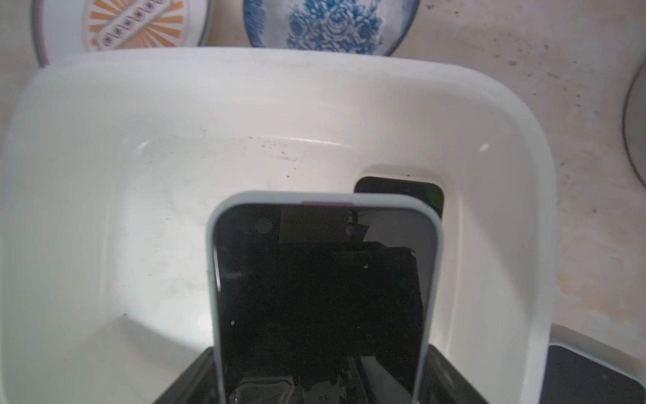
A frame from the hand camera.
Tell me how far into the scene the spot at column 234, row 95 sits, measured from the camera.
Roughly 17.8 centimetres.
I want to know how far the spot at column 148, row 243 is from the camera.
It's roughly 23.7 centimetres from the lens.
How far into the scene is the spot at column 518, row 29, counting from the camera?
About 18.7 centimetres.
